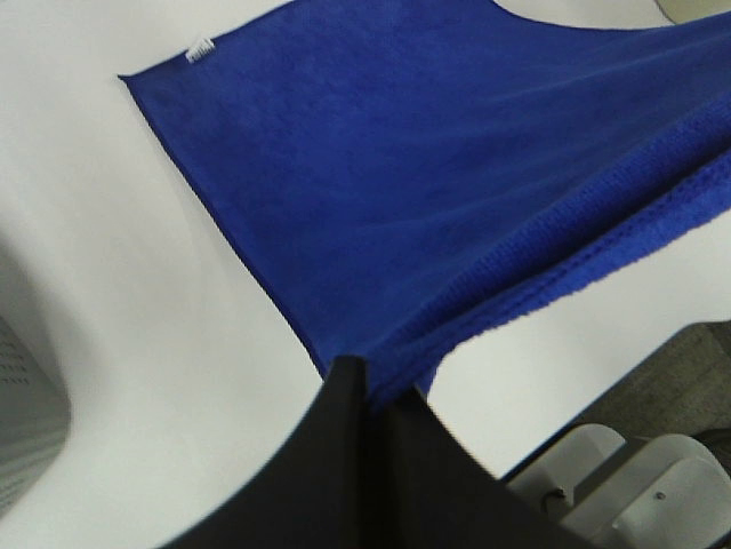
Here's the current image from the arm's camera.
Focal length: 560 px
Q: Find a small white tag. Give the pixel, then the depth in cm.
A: (200, 48), 49 centimetres
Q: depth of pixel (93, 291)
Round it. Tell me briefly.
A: Roughly 43 centimetres.
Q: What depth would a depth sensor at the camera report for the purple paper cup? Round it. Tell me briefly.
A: I'd need a view that shows the purple paper cup, and this one doesn't.
